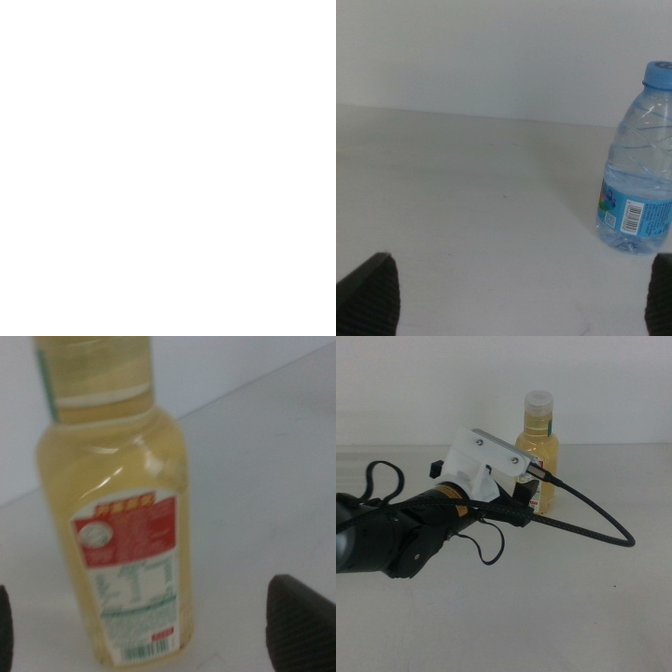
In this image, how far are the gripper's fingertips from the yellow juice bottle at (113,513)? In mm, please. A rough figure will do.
47 mm
